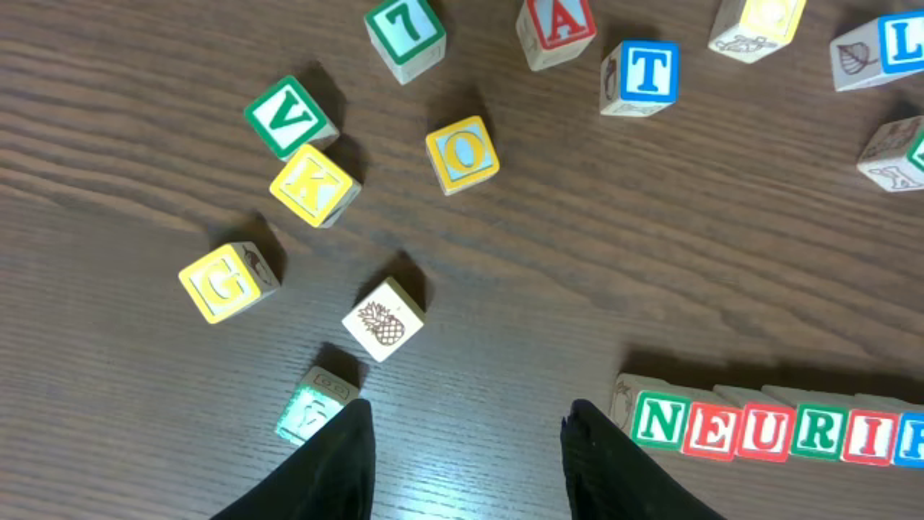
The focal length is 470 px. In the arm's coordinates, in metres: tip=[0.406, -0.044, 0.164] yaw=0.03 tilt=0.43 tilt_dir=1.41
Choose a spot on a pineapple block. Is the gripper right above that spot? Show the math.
Pineapple block: at (383, 319)
Where the gripper would land: (436, 310)
Offset right in the image ≈ -0.027 m
Offset up in the image ≈ 0.000 m
Image right, in the arm's axes = (cos(yaw), sin(yaw)) = (cos(0.03), sin(0.03)) = (1.000, 0.030)
Image up, in the arm's axes = (-sin(yaw), cos(yaw)) = (-0.030, 1.000)
Move = offset right × image right + offset up × image up = -0.027 × (1.000, 0.030) + 0.000 × (-0.030, 1.000) = (-0.027, -0.001) m
New position = tip + move = (0.406, -0.044) + (-0.027, -0.001) = (0.379, -0.045) m
Length of the move = √((-0.027)² + (-0.001)²) = 0.027 m
Lined up (within 0.02 m)? 0.027 ≥ 0.02, so no
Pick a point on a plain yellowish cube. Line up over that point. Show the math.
Plain yellowish cube: at (312, 187)
Where the gripper would land: (436, 310)
Offset right in the image ≈ -0.061 m
Offset up in the image ≈ 0.065 m
Image right, in the arm's axes = (cos(yaw), sin(yaw)) = (cos(0.03), sin(0.03)) = (1.000, 0.030)
Image up, in the arm's axes = (-sin(yaw), cos(yaw)) = (-0.030, 1.000)
Move = offset right × image right + offset up × image up = -0.061 × (1.000, 0.030) + 0.065 × (-0.030, 1.000) = (-0.063, 0.063) m
New position = tip + move = (0.406, -0.044) + (-0.063, 0.063) = (0.343, 0.019) m
Length of the move = √((-0.063)² + 0.063²) = 0.089 m
Lined up before moving (within 0.02 m)? 0.089 ≥ 0.02, so no
